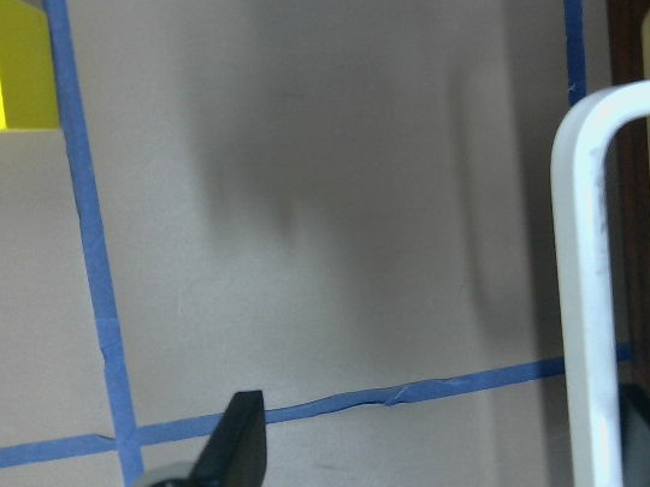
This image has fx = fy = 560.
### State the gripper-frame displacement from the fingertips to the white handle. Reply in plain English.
Relative to the gripper's fingertips, the white handle is positioned 4.1 cm to the right, 8.0 cm up and 0.7 cm back.

